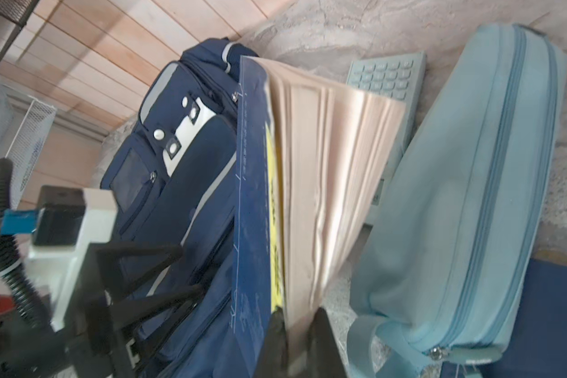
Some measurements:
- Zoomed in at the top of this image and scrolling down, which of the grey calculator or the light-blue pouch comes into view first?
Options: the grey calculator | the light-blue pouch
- the grey calculator
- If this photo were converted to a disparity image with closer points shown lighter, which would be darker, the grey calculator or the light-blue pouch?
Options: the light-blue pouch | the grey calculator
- the grey calculator
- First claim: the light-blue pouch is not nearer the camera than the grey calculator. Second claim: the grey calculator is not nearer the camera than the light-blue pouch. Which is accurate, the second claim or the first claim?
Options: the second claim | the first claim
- the second claim
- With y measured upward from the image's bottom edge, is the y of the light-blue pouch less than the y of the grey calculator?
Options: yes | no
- yes
